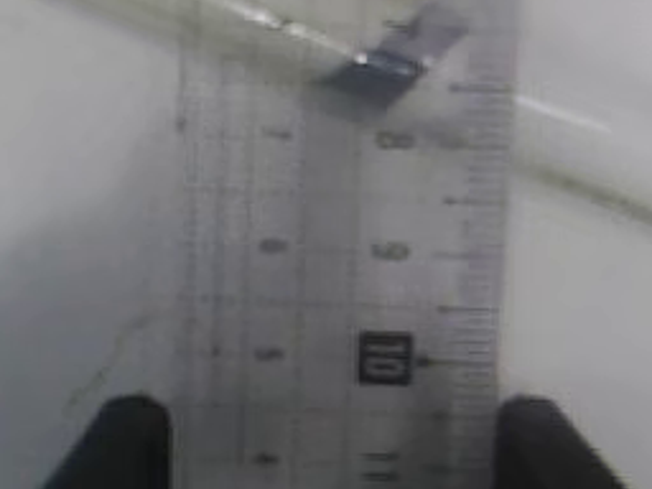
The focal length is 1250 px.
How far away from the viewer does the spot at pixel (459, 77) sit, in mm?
112 millimeters.

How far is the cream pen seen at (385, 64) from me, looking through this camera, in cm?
11.1 centimeters.

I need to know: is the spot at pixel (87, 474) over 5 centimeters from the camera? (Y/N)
Y.

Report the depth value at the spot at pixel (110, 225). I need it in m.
0.121 meters.

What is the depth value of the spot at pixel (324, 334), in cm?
11.8 centimeters.

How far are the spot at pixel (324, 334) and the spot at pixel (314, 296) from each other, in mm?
4 millimeters.

